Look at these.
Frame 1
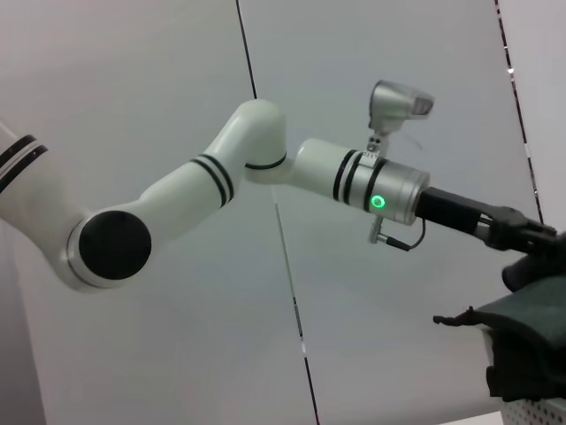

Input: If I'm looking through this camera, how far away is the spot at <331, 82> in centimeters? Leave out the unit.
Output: 81.8
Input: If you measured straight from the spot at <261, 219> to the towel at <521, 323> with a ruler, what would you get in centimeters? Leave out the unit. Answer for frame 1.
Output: 46.0
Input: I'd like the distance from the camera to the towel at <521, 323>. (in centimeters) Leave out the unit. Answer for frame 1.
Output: 41.7
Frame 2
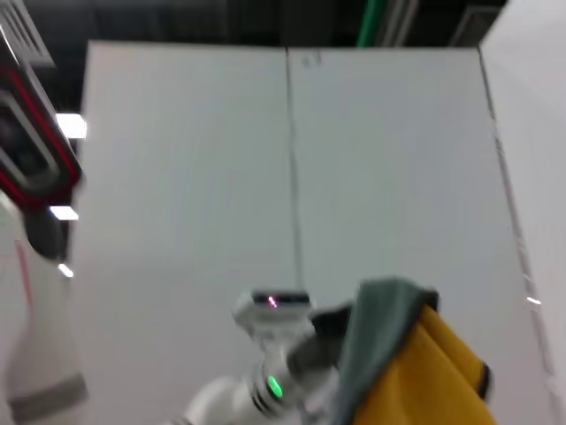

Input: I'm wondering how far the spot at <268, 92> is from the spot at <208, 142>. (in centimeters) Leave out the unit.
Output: 15.2
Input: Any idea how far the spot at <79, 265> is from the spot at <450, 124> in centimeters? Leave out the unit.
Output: 70.9
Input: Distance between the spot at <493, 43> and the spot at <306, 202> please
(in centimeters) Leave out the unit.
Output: 47.2
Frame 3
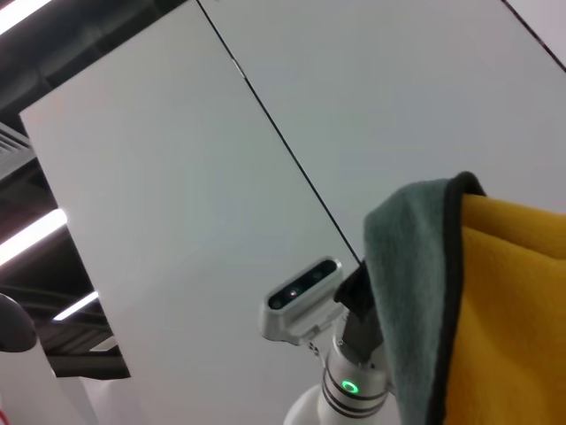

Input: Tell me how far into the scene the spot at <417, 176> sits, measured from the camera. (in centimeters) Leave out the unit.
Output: 78.3
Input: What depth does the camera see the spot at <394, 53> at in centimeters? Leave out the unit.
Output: 82.8
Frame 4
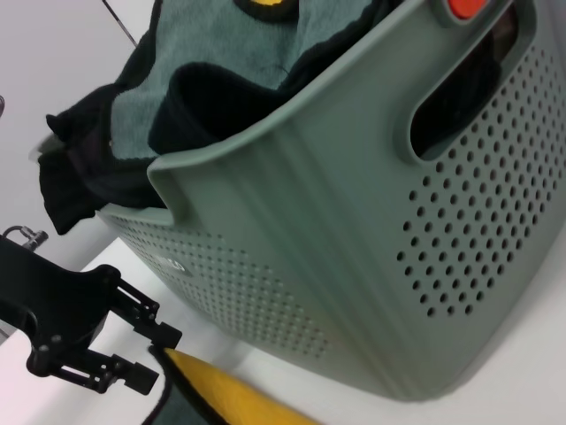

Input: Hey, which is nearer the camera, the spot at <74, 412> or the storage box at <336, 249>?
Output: storage box at <336, 249>
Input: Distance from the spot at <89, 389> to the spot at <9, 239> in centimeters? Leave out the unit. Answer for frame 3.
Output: 111.2
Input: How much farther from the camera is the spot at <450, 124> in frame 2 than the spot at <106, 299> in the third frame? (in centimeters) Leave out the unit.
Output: 15.1
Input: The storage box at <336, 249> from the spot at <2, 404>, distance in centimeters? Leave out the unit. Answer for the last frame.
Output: 51.6
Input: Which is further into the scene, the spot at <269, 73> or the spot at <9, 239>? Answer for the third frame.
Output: spot at <9, 239>
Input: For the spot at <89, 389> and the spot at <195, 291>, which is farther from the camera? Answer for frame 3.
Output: spot at <89, 389>
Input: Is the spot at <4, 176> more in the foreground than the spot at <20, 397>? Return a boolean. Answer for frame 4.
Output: False
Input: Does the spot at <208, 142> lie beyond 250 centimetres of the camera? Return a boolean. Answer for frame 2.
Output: False
